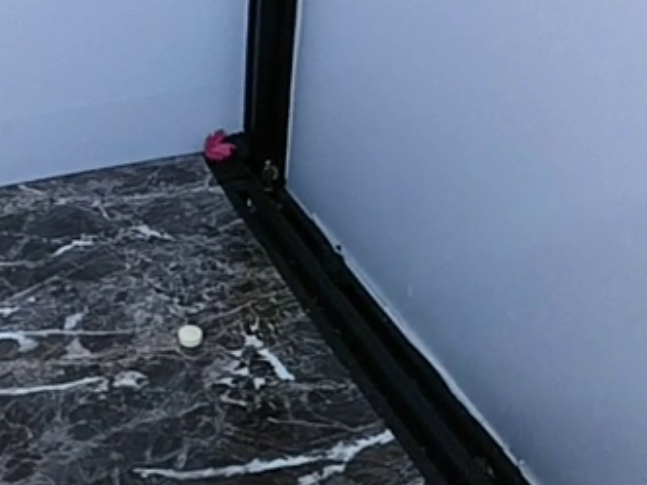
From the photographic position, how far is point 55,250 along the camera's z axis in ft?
1.302

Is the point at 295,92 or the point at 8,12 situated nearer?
the point at 8,12

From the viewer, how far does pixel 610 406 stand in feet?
0.913

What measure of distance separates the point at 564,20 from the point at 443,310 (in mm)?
190

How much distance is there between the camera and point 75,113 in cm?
48.8

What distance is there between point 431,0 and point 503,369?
0.205 m

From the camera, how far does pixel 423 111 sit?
37.3 centimetres

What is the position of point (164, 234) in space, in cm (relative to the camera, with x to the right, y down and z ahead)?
(-10.2, -0.5, 42.1)

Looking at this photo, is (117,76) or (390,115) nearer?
(390,115)

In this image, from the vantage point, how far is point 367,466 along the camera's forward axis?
0.939 ft

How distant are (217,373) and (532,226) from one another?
6.71 inches

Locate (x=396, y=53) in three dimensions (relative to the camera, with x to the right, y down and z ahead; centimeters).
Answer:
(4.3, -11.3, 38.7)

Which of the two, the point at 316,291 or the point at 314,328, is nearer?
the point at 314,328

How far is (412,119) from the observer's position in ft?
1.272

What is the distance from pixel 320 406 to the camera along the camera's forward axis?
12.41 inches

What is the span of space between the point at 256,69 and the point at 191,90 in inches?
2.20

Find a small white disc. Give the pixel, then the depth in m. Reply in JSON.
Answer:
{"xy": [193, 337], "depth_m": 0.340}

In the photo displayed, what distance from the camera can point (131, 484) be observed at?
0.877ft
